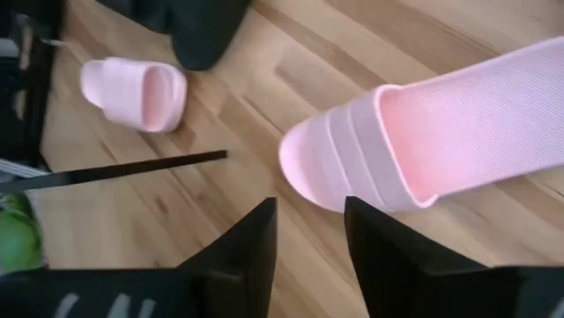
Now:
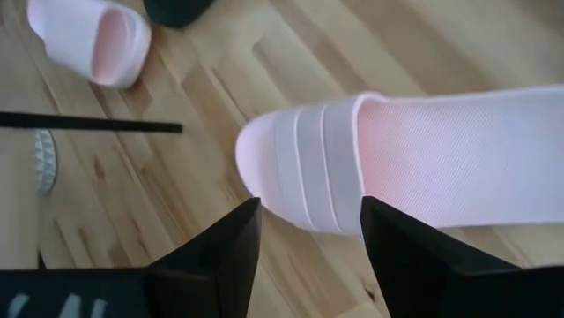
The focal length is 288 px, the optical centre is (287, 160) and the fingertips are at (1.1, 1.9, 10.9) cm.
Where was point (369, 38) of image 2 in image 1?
[375, 39]
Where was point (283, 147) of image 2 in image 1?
[322, 149]
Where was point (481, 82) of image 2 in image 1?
[484, 52]
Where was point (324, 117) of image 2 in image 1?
[351, 114]
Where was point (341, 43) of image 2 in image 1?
[351, 49]
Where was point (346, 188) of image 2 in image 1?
[385, 171]
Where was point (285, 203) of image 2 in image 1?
[333, 197]
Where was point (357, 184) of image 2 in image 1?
[393, 165]
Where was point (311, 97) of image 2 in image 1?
[335, 100]
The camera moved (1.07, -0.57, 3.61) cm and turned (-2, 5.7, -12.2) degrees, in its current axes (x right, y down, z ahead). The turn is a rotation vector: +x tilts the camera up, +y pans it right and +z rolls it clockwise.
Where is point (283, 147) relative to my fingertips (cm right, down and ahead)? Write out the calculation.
In image 1: (322, 149)
Lens distortion: small, but the point shifts too little to triangulate reliably
Depth by eye ≈ 21.4 cm
Right of the camera = (x - centre x) * depth / focal length = (283 - 287) * 21.4 / 288 = -0.3 cm
Down from the camera = (y - centre y) * depth / focal length = (147 - 160) * 21.4 / 288 = -1.0 cm
From the fingertips = (right, down, depth) - fingertips = (-0.3, -1.0, 21.4) - (1.1, 1.9, 10.9) = (-1.4, -2.9, 10.5) cm
Between the fingers? no
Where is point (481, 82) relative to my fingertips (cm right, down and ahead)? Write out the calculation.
In image 1: (484, 52)
Lens distortion: small
Without the rotation = (484, 52) rotated by (2, -5.7, 12.2) degrees = (464, 87)
Parallax in x = 464 - 481 = -17 px
Pixels from centre = 464 - 287 = 177 px
Depth = (focal length * move right - pixels from centre * move ahead) / parallax = (288 * 1.07 - 177 * 3.61) / (-17) = (308.16 - 638.97) / (-17) = -330.81 / (-17) = 19.5 cm
Right of the camera ≈ 13.3 cm
Down from the camera ≈ -5.4 cm
From the fingertips = (right, down, depth) - fingertips = (13.3, -5.4, 19.5) - (1.1, 1.9, 10.9) = (12.2, -7.3, 8.6) cm
Between the fingers? no
